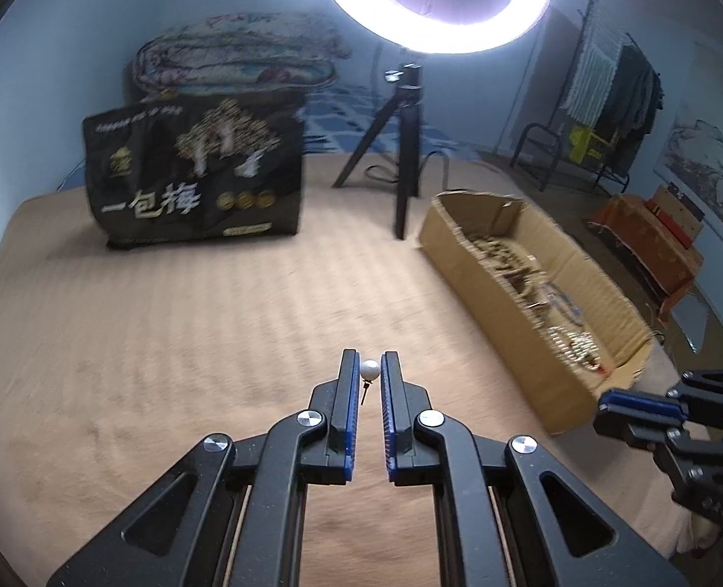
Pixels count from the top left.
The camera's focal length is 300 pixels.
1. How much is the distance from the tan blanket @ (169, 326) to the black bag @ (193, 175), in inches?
~5.5 in
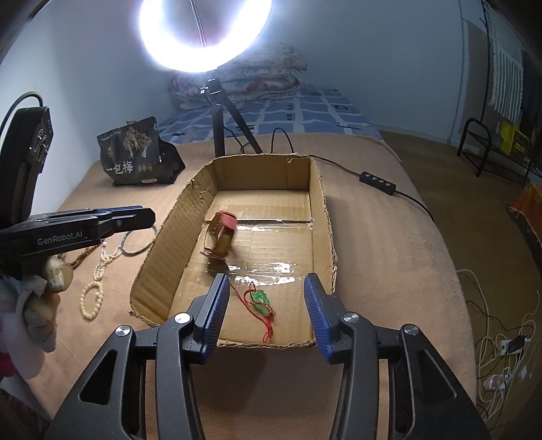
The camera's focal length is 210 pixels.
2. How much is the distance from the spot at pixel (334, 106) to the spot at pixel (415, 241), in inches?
~31.4 in
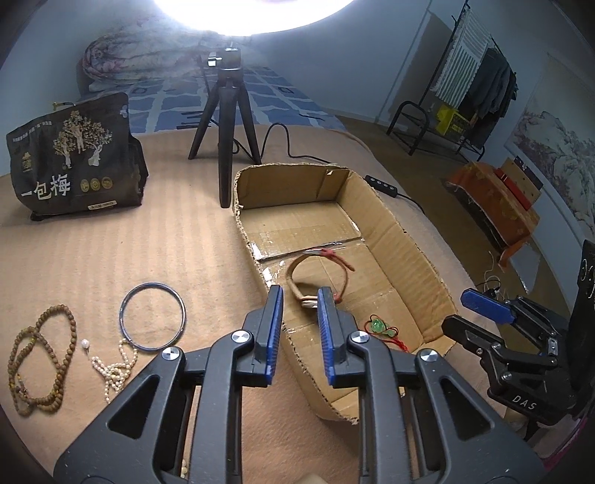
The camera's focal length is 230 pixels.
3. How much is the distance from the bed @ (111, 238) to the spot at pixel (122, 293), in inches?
~3.1 in
